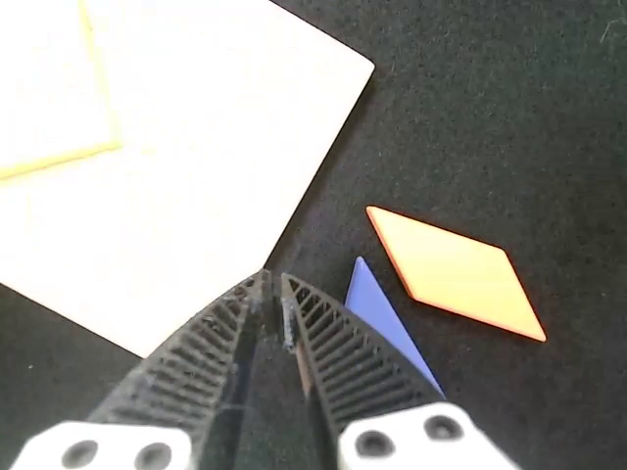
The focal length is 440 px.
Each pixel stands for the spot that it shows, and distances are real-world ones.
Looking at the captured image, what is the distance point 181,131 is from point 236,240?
0.041 metres

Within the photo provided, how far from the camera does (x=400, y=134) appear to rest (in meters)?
0.155

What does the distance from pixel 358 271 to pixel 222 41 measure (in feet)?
0.295

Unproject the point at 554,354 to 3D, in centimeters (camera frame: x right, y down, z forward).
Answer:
(8.9, 4.6, 16.1)

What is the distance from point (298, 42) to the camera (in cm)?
15.1

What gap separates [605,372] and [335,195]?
118mm

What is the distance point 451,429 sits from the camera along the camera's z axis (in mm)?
78

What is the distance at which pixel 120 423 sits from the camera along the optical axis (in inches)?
3.07

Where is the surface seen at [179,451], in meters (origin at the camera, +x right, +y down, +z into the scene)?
(-0.021, 0.036, 0.072)

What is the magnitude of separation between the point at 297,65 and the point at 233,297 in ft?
0.273

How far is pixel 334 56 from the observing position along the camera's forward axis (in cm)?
15.1

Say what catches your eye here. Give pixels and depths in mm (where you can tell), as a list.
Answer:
- orange parallelogram (456, 273): 151 mm
- purple triangle (387, 328)

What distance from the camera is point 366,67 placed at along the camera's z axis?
151mm

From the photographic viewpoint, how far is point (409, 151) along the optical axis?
15.6 centimetres

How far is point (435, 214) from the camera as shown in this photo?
157mm
